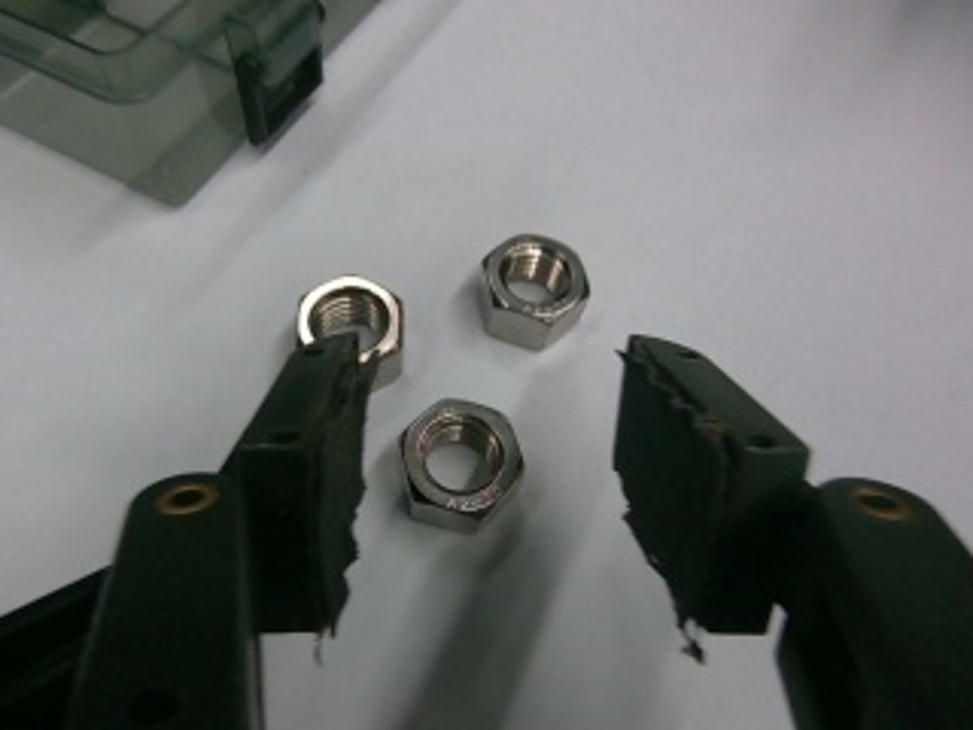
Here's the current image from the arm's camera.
Operator: Judging by the image, how wide do you think the nut near (533, 260) is?
Robot: 2.1 cm.
